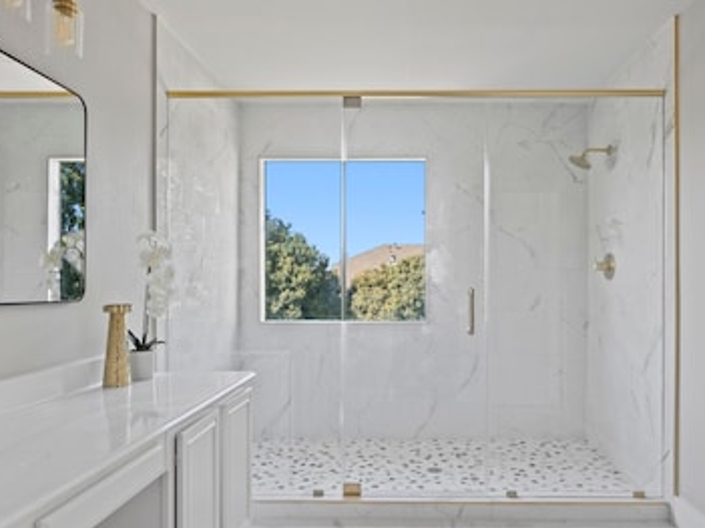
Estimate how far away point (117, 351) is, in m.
2.22
